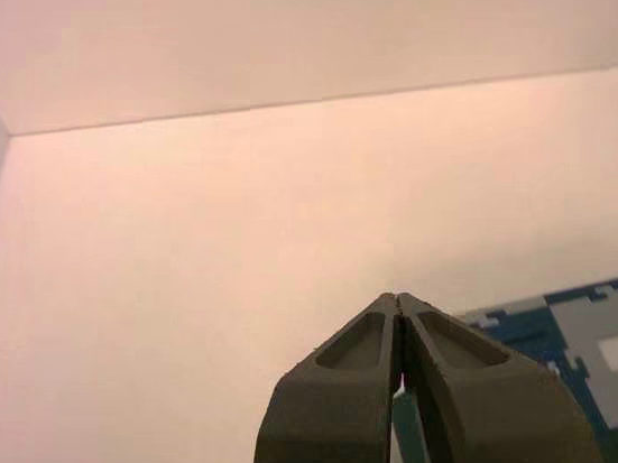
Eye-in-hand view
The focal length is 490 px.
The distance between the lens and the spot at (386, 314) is 0.117 m.
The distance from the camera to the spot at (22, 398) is 0.451 m.
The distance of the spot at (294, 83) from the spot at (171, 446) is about 0.428 m.
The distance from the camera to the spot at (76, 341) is 0.477 m.
